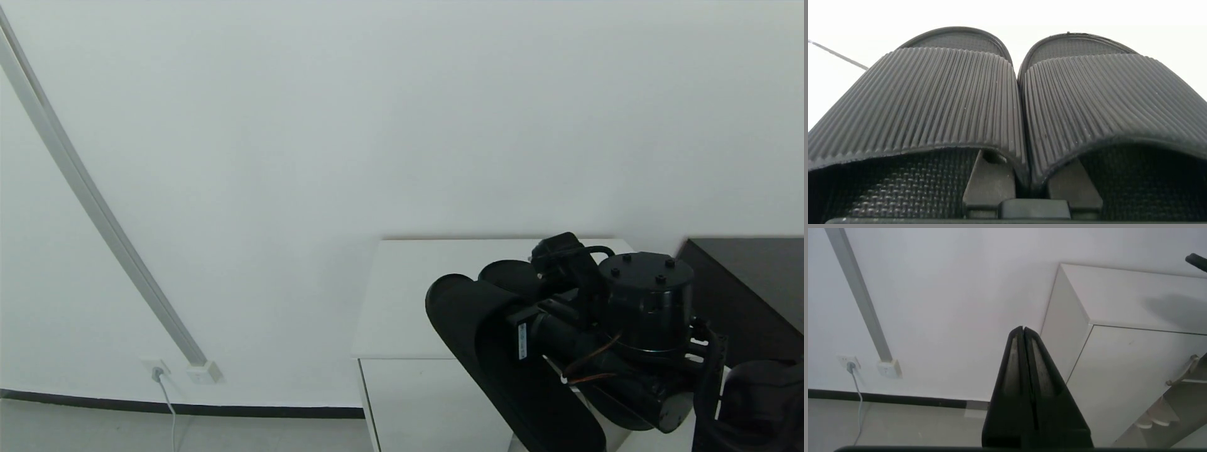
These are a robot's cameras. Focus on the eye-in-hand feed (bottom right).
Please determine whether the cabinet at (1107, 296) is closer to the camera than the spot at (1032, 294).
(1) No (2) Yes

2

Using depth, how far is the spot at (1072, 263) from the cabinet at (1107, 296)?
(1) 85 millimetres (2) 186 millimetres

2

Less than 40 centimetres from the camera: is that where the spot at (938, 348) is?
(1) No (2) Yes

1

